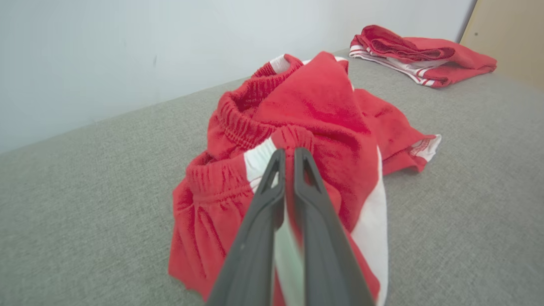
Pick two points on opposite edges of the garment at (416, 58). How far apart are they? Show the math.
Real size ≈ 22.1 cm
Edge pixels: (350, 45), (485, 73)
Apparent size = √((485 − 350)² + (73 − 45)²) = 138 px
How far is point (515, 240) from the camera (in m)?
0.17
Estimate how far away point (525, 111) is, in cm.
31.9
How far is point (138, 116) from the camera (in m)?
0.24
